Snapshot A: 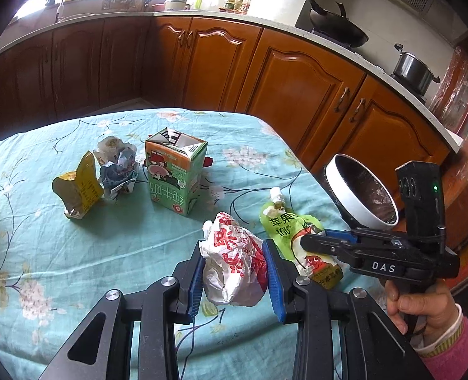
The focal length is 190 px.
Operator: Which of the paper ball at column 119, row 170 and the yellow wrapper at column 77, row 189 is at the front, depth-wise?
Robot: the yellow wrapper
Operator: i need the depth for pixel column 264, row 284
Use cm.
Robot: 10.1 centimeters
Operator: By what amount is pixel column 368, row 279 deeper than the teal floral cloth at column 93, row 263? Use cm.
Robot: 6.2 centimeters
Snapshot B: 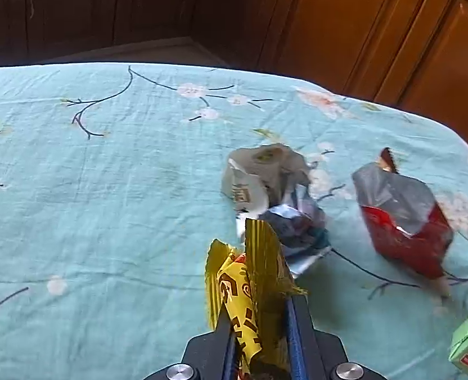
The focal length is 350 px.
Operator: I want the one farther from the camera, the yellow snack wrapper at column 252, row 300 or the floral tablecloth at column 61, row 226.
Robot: the floral tablecloth
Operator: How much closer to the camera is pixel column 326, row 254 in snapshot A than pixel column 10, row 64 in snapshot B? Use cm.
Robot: 85.5 centimeters
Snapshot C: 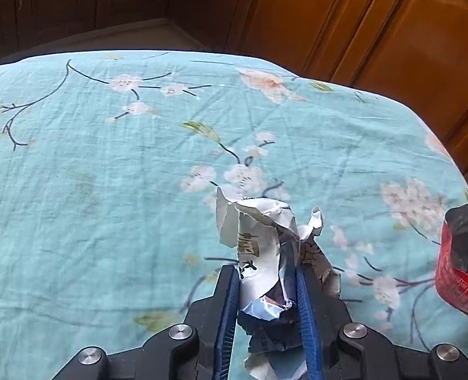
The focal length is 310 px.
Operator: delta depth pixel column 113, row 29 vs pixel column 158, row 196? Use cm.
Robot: 96.2 centimeters
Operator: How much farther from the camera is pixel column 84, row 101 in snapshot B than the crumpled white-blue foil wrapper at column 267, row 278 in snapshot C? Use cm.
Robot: 15.5 centimeters
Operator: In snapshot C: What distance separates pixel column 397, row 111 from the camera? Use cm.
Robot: 32.0 centimeters
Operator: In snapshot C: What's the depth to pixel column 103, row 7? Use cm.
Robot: 104.0 centimeters
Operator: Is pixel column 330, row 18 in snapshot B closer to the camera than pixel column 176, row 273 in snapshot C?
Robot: no
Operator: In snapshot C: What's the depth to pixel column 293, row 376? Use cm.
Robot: 10.1 centimeters
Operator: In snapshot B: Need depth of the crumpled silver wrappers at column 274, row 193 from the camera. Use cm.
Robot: 18.6 centimeters
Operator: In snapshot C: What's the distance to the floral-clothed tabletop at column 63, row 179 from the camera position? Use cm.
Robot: 17.0 centimeters
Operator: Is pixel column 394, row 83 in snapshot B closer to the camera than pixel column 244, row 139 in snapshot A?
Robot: no
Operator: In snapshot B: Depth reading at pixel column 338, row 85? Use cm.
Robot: 94.8 centimeters
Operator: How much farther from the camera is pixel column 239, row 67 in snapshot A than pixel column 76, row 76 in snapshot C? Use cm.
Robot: 52.5 centimeters
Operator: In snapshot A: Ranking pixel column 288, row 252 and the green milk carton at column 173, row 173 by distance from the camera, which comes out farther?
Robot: pixel column 288, row 252
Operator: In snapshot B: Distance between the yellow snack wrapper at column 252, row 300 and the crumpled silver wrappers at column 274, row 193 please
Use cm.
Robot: 9.1 centimeters
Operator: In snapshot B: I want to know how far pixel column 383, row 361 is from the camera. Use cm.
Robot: 16.0 centimeters
